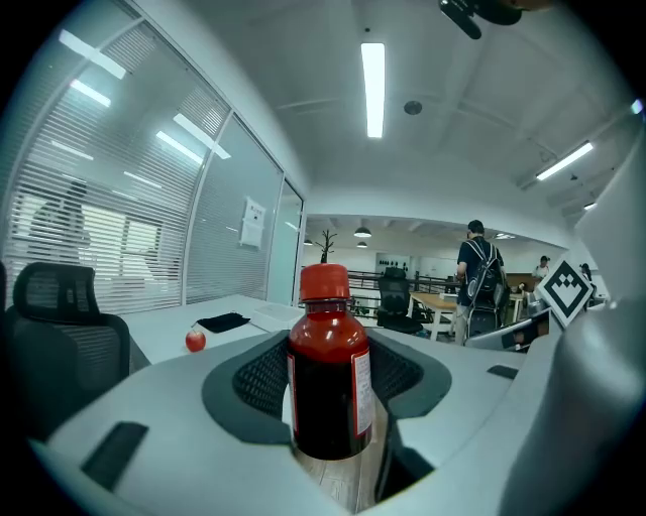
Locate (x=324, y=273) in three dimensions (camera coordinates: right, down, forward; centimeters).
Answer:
(0.0, 1.0, 9.3)

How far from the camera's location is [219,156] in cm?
91.7

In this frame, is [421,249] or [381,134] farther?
[421,249]

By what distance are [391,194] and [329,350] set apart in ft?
10.119

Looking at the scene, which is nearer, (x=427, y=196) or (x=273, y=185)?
(x=273, y=185)

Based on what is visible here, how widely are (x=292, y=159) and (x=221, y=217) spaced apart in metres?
1.589

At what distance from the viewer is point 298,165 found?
2.291 metres

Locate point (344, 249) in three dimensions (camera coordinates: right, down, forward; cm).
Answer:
(61.8, -24.6, 447.2)

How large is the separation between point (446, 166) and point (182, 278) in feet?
14.036

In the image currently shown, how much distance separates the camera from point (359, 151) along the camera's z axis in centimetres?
279.2

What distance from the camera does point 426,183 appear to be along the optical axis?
244.8 centimetres

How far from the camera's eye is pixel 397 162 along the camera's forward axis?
259.5cm

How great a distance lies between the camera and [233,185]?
1132mm

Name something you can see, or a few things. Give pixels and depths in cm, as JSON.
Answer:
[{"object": "small red-capped bottle", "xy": [328, 376], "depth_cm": 7.9}]

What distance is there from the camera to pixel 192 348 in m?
0.387

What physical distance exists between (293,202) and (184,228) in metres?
1.858

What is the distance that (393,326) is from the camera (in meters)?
1.616

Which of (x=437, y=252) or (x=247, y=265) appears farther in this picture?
(x=437, y=252)
